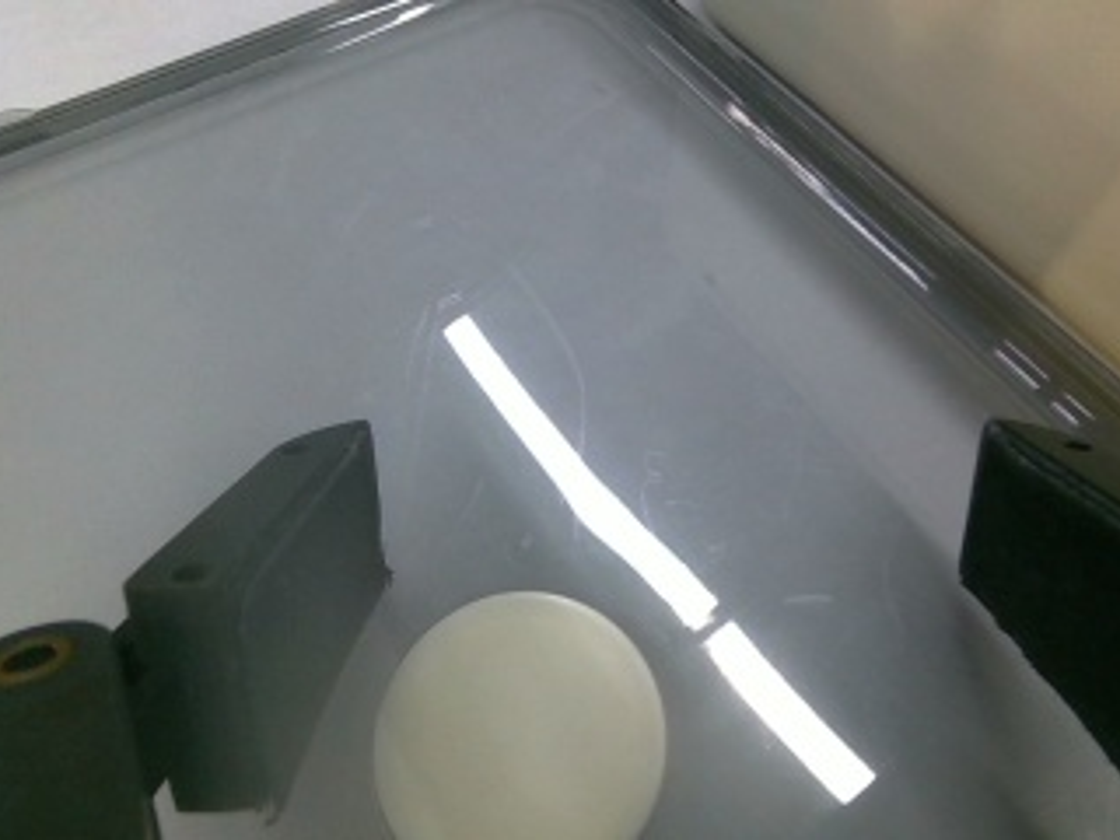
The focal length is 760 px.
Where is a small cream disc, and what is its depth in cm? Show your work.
Position in the image: (519, 722)
Edge pixels: (379, 715), (663, 715)
Size in the image = 663 − 379 = 284 px
Physical size ≈ 3.6 cm
Depth = focal length × physical size ÷ size in the image = 760 × 3.6 ÷ 284 = 9.6 cm
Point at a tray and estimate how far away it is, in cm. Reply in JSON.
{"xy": [390, 264], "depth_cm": 13.5}
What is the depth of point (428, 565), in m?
0.109
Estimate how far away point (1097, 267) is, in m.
0.114
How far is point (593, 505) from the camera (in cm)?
11.3
